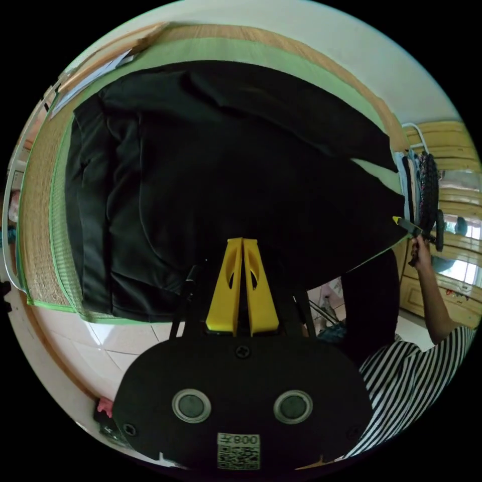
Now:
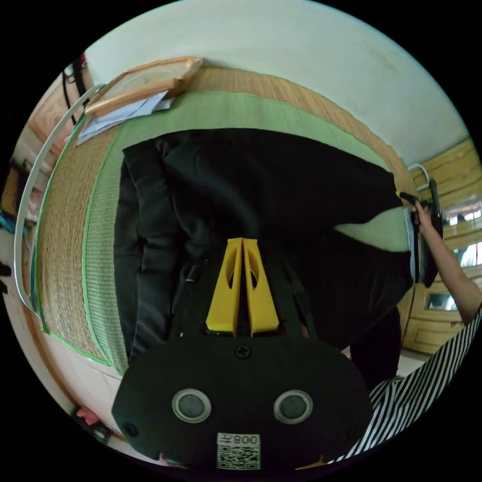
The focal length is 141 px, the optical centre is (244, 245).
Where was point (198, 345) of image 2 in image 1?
on the gripper
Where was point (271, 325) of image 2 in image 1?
on the gripper
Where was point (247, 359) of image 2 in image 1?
on the gripper
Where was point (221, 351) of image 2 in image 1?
on the gripper
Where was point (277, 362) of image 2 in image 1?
on the gripper
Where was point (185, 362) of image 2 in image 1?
on the gripper
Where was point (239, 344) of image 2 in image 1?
on the gripper
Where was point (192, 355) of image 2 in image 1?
on the gripper
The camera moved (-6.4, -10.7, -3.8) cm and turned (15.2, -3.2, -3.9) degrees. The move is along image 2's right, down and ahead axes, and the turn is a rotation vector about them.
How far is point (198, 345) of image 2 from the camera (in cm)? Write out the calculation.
Same point in image 1: it moves with the camera, so can't triangulate
Depth ≈ 4.7 cm
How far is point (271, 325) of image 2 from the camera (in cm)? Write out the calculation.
Same point in image 1: it moves with the camera, so can't triangulate
Depth ≈ 6.2 cm
